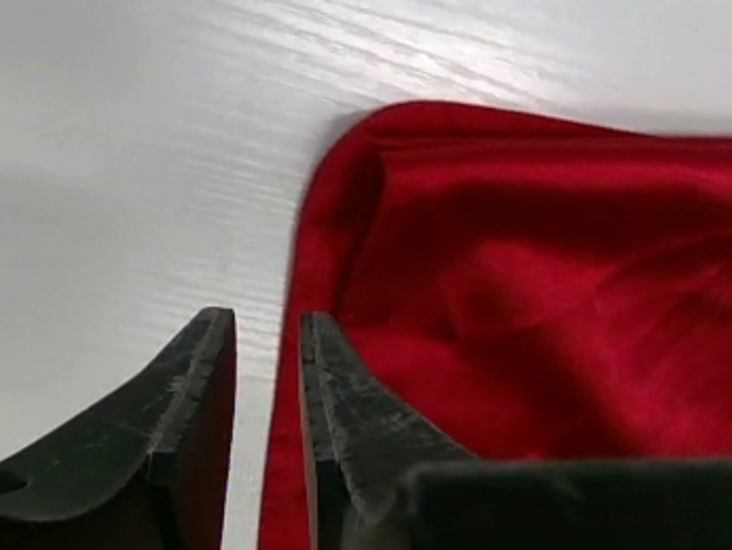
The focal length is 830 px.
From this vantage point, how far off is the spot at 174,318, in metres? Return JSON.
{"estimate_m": 0.225}
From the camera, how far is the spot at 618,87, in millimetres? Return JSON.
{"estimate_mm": 258}
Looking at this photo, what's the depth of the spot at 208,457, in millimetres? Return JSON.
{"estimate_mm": 104}
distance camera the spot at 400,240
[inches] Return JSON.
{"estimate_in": 9.5}
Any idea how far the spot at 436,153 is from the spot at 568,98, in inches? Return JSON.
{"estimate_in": 1.9}
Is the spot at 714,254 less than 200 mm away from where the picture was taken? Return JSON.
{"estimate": false}
